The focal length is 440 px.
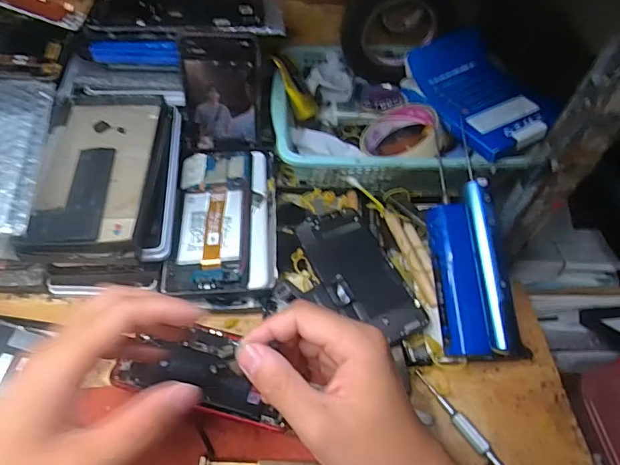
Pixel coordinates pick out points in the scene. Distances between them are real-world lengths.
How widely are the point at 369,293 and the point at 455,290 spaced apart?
7.4cm

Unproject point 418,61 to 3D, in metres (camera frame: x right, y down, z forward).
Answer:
(0.120, -0.189, 0.489)

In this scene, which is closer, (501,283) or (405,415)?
(405,415)

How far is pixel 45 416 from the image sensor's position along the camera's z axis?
20.7cm

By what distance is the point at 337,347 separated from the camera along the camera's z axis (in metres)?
0.255

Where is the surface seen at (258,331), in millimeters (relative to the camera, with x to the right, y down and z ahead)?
(-32, 61, 271)

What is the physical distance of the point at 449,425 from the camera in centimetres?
35.5

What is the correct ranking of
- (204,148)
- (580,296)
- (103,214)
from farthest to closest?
(580,296)
(204,148)
(103,214)

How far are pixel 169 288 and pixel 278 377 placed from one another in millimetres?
177

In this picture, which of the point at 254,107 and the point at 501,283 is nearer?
the point at 501,283

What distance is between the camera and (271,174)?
0.465 metres

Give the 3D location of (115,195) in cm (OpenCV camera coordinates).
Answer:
(-16.9, -3.2, 38.3)

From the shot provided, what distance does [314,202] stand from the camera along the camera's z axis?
0.472 metres

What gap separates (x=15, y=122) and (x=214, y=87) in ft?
0.574

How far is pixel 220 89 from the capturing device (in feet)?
1.432

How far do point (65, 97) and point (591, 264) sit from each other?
23.77 inches

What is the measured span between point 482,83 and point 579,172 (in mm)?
181

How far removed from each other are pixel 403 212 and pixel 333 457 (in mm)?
272

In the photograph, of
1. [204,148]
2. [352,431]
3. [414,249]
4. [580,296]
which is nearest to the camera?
[352,431]

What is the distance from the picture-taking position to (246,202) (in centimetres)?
43.1

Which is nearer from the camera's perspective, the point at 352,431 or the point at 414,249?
the point at 352,431

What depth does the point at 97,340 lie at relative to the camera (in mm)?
226

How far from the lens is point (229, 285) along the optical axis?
390mm
